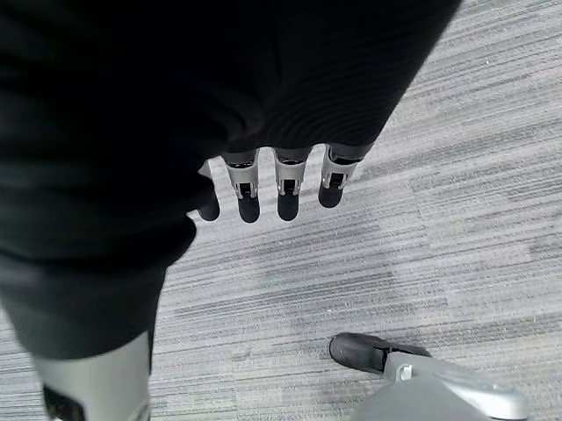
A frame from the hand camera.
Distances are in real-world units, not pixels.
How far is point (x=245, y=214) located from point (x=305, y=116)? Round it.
About 0.10 m.
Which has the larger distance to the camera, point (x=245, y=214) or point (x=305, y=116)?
Point (x=245, y=214).
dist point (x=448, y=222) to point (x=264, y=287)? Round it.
About 0.41 m.
